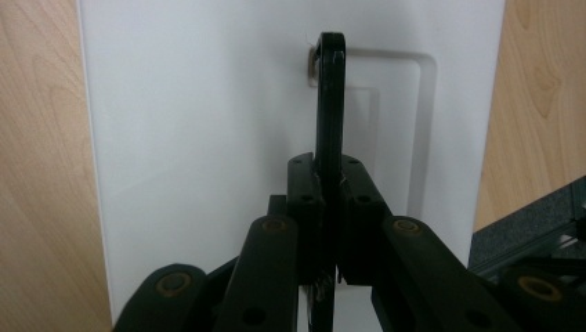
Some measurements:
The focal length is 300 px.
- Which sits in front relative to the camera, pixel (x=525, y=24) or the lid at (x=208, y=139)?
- The lid at (x=208, y=139)
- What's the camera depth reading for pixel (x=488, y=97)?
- 208 mm
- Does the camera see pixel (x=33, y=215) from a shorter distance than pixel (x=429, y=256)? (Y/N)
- N
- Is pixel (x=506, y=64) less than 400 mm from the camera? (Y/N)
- Y
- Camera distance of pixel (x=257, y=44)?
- 170 mm
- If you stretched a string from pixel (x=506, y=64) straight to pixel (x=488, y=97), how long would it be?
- 25 mm
